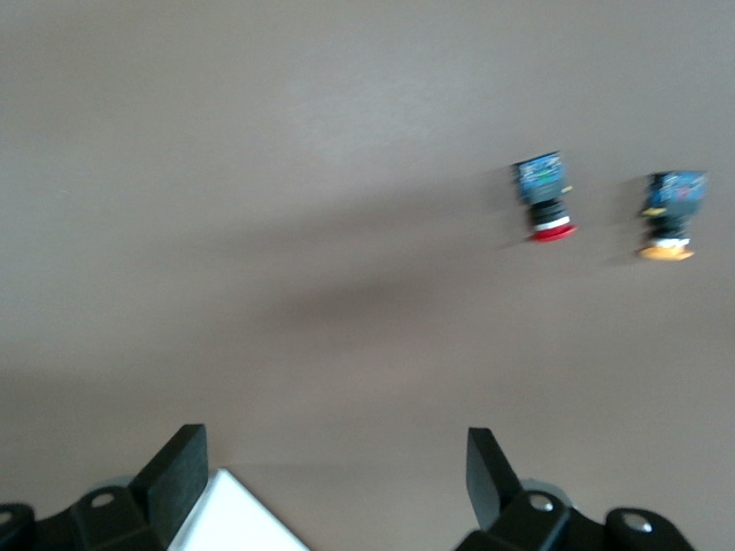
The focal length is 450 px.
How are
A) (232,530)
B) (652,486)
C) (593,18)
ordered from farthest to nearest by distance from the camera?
(652,486) > (232,530) > (593,18)

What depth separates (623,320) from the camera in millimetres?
460

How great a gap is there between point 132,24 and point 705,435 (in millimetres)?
719

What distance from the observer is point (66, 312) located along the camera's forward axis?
1.493 feet

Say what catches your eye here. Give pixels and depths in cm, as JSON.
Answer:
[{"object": "yellow-capped button", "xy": [671, 217], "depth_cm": 41.0}, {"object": "red-capped button", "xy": [543, 198], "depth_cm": 39.9}]

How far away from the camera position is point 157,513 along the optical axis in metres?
0.12

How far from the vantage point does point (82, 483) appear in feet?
1.67

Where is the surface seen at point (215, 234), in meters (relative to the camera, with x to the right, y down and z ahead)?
(-0.152, -0.042, 0.435)

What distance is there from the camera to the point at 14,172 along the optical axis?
41.9cm

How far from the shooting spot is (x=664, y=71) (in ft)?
1.31

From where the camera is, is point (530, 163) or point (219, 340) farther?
point (219, 340)

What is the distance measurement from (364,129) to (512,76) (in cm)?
14.2

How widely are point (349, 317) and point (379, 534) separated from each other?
0.28 m

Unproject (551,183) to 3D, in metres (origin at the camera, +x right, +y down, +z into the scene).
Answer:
(0.162, -0.084, 0.396)

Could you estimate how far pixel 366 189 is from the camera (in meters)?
0.42

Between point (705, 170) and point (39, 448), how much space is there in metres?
0.76

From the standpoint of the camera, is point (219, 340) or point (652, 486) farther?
point (652, 486)

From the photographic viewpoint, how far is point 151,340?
18.24 inches
